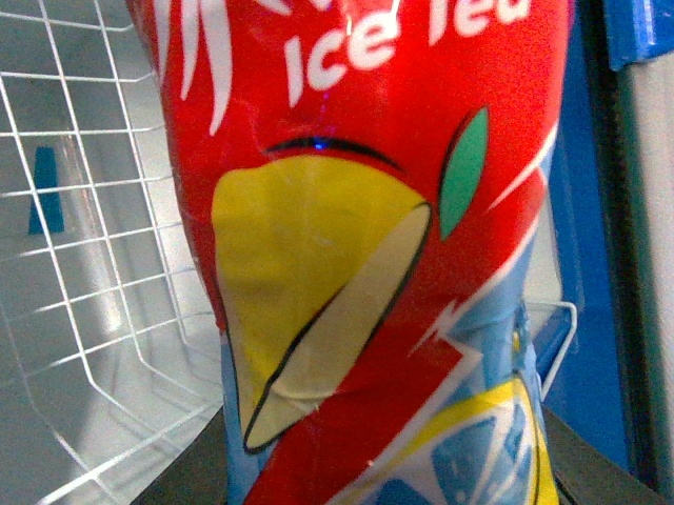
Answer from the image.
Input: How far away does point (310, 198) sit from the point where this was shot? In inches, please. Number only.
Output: 2.3
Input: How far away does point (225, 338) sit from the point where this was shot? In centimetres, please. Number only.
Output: 6.6
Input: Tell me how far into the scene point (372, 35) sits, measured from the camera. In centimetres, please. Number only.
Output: 5.3
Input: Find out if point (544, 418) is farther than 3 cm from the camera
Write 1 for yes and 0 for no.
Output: 1
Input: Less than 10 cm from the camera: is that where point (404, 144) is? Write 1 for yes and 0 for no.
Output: 1
